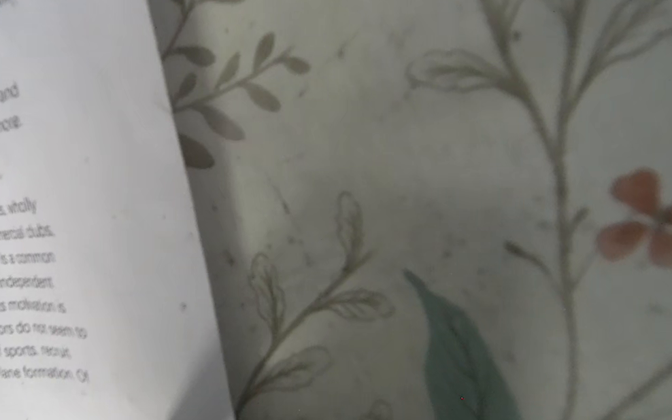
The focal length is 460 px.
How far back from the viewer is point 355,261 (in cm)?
8.5

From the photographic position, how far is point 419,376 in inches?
3.45

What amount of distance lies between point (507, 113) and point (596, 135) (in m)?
0.012

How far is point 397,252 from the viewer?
84 millimetres

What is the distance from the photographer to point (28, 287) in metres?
0.090

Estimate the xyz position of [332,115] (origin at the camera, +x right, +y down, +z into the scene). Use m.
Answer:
(-0.002, -0.015, 0.081)

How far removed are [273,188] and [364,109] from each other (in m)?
0.020

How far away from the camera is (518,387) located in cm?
8.6

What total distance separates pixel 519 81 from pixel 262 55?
0.132 ft

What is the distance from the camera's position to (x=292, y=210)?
0.085m

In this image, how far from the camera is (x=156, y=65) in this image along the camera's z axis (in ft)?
0.268

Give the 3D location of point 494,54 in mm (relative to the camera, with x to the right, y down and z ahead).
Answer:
(22, -22, 78)

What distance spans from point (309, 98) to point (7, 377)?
0.309 ft

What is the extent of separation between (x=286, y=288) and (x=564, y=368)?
0.150 ft

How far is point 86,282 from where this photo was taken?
8.9 centimetres

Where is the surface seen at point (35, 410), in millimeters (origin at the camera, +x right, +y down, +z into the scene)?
(-72, 46, 96)

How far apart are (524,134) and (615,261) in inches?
0.87

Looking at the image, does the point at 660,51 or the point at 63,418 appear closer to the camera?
the point at 660,51

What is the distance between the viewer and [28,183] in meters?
0.085
